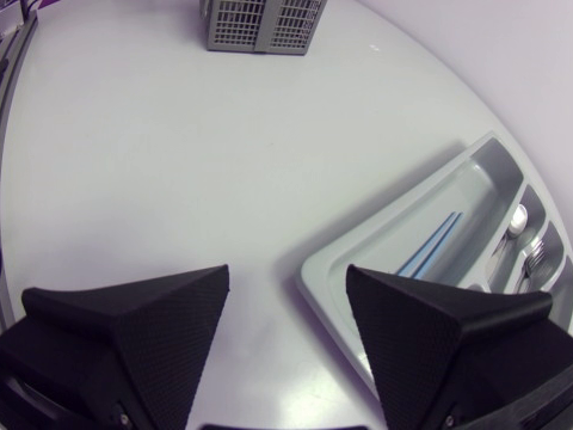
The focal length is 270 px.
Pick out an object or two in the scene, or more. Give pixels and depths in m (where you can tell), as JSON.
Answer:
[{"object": "organizer", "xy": [380, 244]}, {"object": "basket", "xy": [260, 24], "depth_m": 0.271}]

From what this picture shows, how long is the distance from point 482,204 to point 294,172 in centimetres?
26.0

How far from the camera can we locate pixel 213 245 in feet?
0.618

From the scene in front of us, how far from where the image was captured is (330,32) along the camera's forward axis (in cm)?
42.1

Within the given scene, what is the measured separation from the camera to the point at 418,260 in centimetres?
22.2

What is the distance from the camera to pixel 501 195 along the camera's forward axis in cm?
29.1

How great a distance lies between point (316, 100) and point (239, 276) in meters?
0.220

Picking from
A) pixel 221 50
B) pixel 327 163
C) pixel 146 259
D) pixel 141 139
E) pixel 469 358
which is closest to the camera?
pixel 469 358

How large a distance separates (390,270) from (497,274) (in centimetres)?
16.0

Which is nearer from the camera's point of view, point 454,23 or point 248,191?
point 248,191

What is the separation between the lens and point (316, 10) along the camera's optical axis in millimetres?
274

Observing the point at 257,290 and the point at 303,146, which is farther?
the point at 303,146

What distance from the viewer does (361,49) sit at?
16.31 inches

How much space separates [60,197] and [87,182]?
30mm

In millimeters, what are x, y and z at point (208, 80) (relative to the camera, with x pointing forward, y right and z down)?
(270, -89, -150)

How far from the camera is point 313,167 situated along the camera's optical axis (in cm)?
24.5

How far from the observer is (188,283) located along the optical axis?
0.250 feet

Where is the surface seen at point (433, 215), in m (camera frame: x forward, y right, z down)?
(0.254, 0.154, 0.002)
